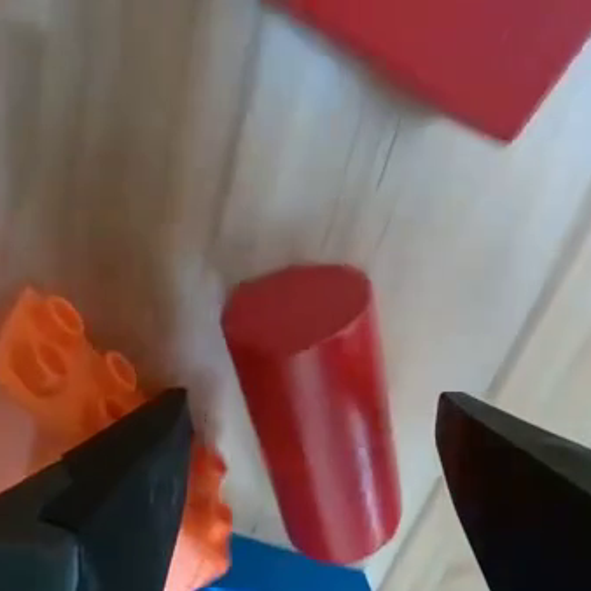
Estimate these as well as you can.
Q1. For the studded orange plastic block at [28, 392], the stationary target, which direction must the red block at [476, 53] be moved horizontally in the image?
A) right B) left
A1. B)

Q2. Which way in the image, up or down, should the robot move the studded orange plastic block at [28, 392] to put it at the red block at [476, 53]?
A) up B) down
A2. A)

